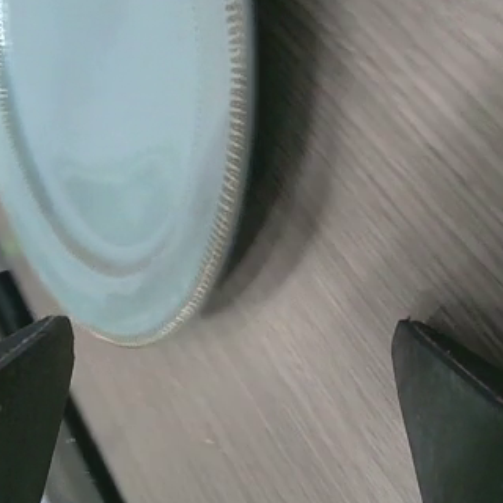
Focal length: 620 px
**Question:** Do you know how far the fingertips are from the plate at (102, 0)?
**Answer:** 5.7 inches

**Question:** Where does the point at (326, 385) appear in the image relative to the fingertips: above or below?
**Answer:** below

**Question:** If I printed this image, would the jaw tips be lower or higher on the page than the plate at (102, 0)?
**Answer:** lower

